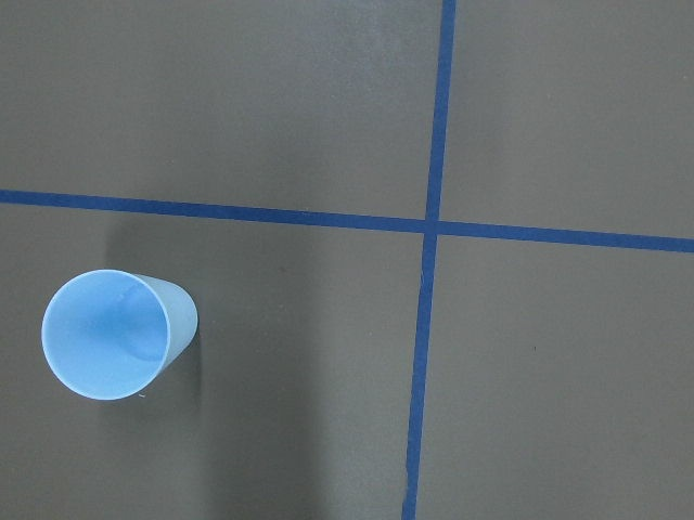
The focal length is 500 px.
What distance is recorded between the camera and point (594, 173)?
1.206 feet

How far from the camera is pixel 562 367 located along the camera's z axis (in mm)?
370

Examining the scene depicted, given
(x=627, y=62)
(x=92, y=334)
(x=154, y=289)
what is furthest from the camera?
(x=627, y=62)

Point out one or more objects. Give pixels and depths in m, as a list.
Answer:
- light blue cup [114,335]: 0.362 m

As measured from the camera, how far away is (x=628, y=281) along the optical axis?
0.37 meters

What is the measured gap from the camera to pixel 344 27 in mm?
370

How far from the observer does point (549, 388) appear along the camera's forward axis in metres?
0.37

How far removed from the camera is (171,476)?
1.243ft

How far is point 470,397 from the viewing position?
37.2cm

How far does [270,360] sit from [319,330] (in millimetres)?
43

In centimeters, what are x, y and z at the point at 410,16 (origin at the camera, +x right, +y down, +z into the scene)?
(4.7, -17.8, 36.9)

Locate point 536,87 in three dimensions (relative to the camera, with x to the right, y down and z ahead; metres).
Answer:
(0.139, -0.126, 0.368)

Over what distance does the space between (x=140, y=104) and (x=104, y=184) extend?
0.217 ft

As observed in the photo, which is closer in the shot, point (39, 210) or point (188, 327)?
point (188, 327)

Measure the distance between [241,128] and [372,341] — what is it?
0.614 feet

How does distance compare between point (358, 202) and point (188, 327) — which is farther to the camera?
point (358, 202)

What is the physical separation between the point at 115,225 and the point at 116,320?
0.233ft

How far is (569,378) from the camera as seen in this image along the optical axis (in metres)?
0.37
